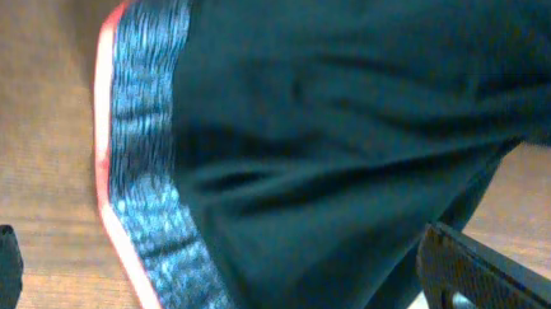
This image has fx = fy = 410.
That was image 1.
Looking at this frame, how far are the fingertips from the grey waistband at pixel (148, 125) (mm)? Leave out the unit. 157
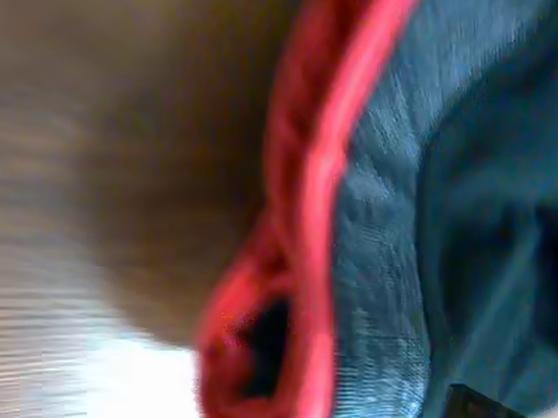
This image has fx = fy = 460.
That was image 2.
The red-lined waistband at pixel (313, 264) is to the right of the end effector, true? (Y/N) Y
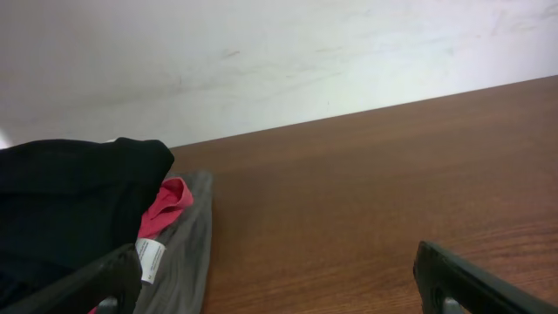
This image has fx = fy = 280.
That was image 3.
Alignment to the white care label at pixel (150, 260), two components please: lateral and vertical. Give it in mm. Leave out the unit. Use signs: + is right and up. [-109, -110]
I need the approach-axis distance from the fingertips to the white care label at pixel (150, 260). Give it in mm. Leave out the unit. 104
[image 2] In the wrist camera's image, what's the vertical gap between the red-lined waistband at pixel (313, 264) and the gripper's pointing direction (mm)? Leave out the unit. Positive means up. +22
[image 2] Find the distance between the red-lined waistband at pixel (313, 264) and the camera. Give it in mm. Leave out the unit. 107
